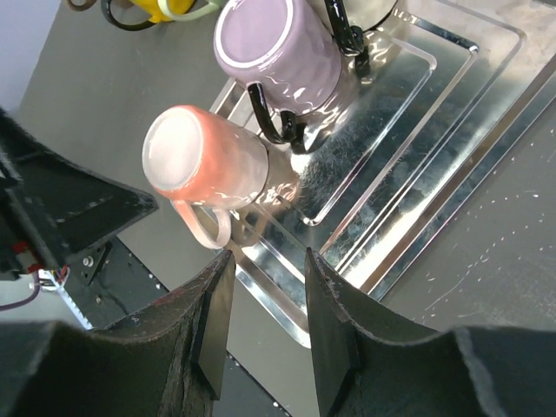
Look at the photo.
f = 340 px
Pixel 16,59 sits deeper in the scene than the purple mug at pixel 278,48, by 33.2 cm.
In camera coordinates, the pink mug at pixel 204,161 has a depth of 27.1 cm.
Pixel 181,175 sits 27.8 cm from the camera.
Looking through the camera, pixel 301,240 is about 32.3 cm away.
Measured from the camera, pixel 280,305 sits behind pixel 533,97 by 8.1 cm.
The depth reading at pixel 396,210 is 28.5 cm.
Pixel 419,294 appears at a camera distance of 27.3 cm.
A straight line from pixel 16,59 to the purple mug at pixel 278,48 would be 57.8 cm long.
